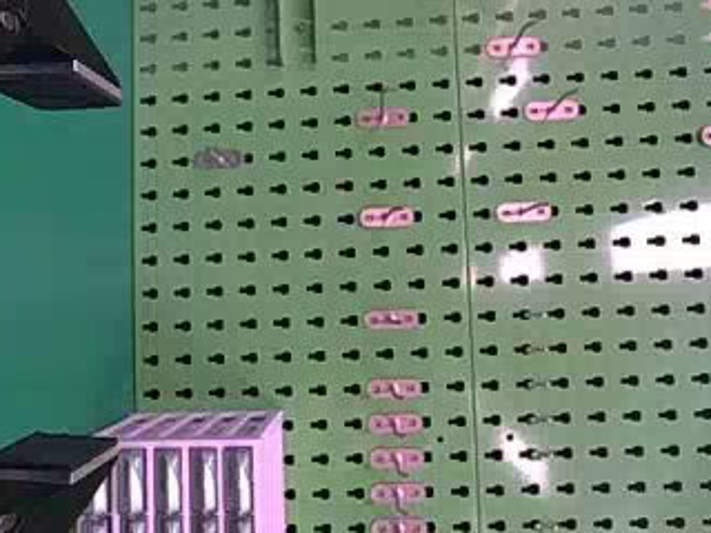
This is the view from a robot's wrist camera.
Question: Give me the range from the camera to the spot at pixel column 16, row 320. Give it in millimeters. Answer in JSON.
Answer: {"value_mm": 468}

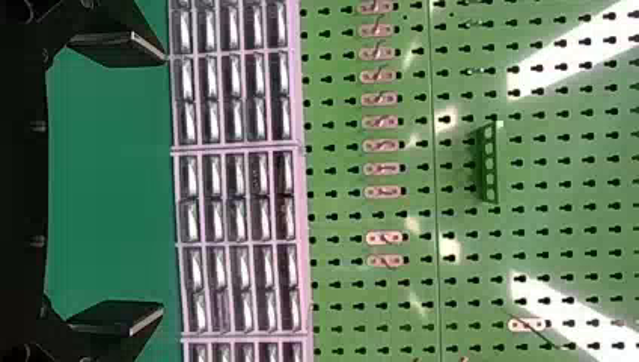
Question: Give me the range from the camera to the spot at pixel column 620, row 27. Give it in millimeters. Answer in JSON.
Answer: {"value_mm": 671}

